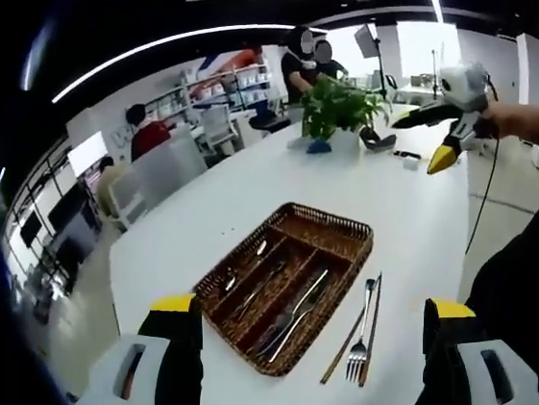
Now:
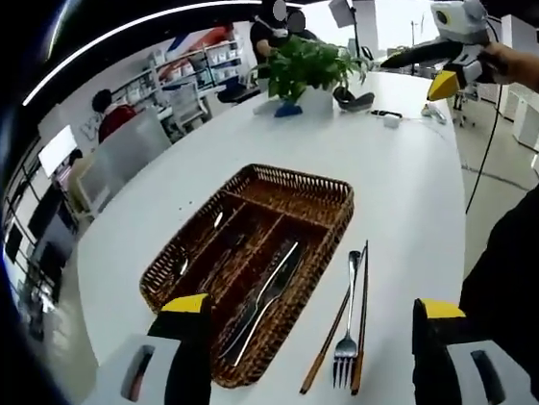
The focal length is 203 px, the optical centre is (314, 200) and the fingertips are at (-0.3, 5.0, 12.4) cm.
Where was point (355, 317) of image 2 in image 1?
[367, 327]
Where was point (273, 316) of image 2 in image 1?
[305, 324]
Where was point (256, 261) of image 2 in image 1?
[293, 283]
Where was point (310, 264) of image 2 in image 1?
[337, 287]
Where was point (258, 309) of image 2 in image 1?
[294, 319]
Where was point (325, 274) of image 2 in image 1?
[347, 295]
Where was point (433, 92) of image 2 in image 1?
[433, 167]
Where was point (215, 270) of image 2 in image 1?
[258, 288]
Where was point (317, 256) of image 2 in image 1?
[342, 282]
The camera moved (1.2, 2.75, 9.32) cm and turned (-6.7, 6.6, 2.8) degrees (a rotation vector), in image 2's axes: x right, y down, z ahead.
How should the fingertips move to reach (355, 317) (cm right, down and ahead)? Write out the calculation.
Match in image 1: (367, 327)
Lens distortion: too large to triangulate
Depth by eye: about 23.2 cm
Right of the camera: about 5.3 cm
Down from the camera: about 15.3 cm
Offset = (right, down, depth) - fingertips = (5.3, 15.3, 23.2) - (-0.3, 5.0, 12.4) = (5.6, 10.3, 10.8) cm
Between the fingers? no
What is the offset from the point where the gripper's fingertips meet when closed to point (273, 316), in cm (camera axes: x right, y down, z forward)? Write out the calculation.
Match in image 1: (305, 324)
Lens distortion: too large to triangulate
Depth by eye: about 23.8 cm
Right of the camera: about -5.6 cm
Down from the camera: about 15.5 cm
Offset = (right, down, depth) - fingertips = (-5.6, 15.5, 23.8) - (-0.3, 5.0, 12.4) = (-5.3, 10.5, 11.4) cm
Between the fingers? no
